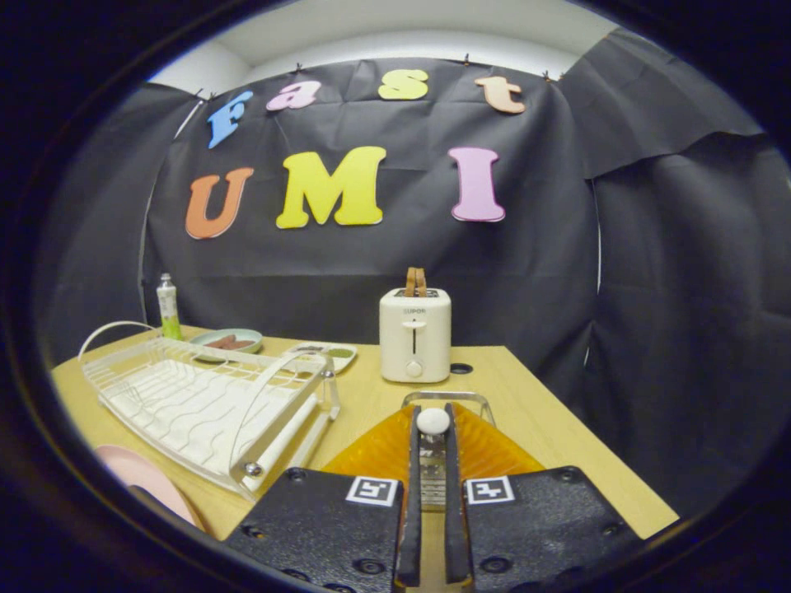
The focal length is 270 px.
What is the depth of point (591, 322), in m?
0.786
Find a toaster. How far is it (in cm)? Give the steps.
Position in the image: (414, 315)
Endpoints: (380, 335), (450, 335)
Span in the image = 450 − 380 = 70 px
Actual span ≈ 11.5 cm
Depth = focal length × actual span ÷ span in the image = 270 × 11.5 ÷ 70 = 44.4 cm
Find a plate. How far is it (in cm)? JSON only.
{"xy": [245, 334], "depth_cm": 62.5}
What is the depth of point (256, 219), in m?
0.680
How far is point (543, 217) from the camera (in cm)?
76.1
